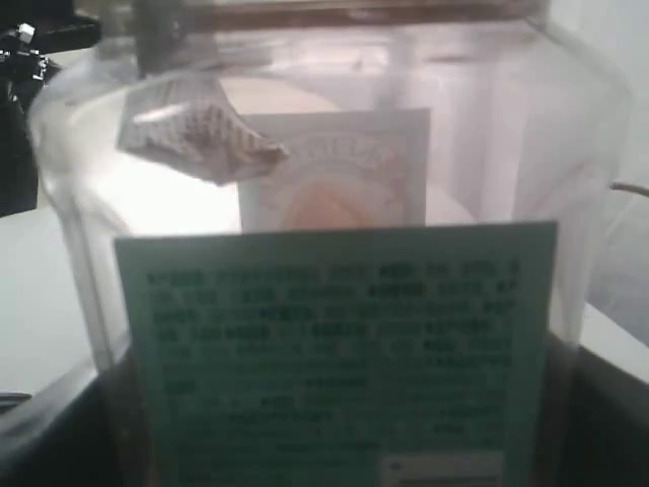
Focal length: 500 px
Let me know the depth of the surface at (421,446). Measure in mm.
Around 62 mm.
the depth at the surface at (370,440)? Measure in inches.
Around 2.4 in.
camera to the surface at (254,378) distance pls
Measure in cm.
Around 6.0 cm.
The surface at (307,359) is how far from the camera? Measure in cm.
Around 5.9 cm.
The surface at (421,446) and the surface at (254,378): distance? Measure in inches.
Around 0.9 in.
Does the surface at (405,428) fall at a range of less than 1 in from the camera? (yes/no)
No.
